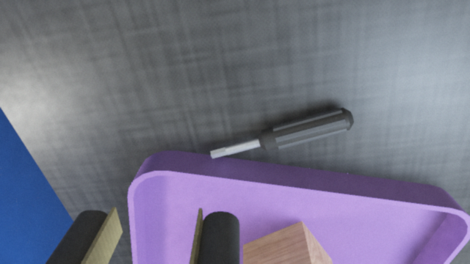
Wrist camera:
Q: Would the tool's pointing direction hit within 2.8cm of the screwdriver near (295, 132)? Answer yes or no.
A: no
Q: tcp to the tray near (273, 211) along the approach axis, how far
Use a full sentence.
A: To be level with the tray near (273, 211), the gripper must still advance 7.2cm.
Q: In the direction the gripper is pointing, how far off is the screwdriver near (295, 132)? Use a full sentence.
A: For the fingertips to be even with the screwdriver near (295, 132), the arm must advance 6.0cm.
